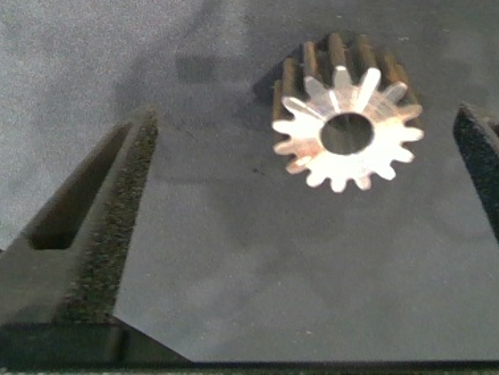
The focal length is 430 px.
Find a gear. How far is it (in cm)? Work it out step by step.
Pixel: (350, 134)
Edges: (272, 116), (422, 107)
Span in the image = sqrt((422 - 272)^2 + (116 - 107)^2) = 150 px
Real span ≈ 4.0 cm
Depth = focal length * real span / span in the image = 430 * 4.0 / 150 = 11.5 cm
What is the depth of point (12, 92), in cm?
14.5
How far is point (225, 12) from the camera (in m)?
0.126
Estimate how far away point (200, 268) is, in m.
0.194
